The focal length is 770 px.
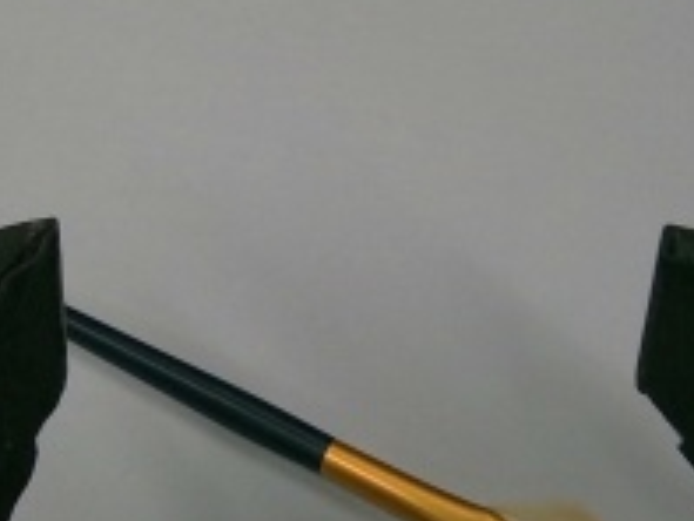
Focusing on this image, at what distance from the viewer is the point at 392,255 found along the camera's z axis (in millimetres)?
193

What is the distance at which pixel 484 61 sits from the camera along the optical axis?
0.799 ft

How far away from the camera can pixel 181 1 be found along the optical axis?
25.8 centimetres

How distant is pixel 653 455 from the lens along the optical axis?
0.539ft

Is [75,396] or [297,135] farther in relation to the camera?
[297,135]

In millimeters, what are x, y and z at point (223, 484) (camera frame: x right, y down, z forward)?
(-25, 44, 155)

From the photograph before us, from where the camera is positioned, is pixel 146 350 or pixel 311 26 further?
pixel 311 26

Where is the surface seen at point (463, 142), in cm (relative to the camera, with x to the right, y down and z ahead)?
(3.3, -3.4, 22.0)

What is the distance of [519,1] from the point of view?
0.870 ft

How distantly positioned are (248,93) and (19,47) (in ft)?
0.265

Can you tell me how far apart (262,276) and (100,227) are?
1.79 inches

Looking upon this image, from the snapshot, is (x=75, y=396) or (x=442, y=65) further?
(x=442, y=65)

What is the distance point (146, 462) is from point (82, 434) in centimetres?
1.5

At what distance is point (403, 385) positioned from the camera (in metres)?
0.171

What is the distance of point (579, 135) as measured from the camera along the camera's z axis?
0.224 metres

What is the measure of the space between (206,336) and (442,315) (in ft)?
0.180

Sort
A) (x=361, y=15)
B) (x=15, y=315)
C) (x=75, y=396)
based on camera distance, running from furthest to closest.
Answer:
(x=361, y=15)
(x=75, y=396)
(x=15, y=315)

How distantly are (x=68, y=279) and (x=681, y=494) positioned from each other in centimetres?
14.1

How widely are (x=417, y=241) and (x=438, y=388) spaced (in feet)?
0.136

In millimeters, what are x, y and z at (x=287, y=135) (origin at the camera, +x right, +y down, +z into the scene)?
(-17, -36, 218)

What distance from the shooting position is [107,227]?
0.638 ft

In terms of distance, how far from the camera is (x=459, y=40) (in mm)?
250

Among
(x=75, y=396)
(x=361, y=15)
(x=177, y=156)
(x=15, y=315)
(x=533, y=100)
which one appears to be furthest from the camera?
(x=361, y=15)
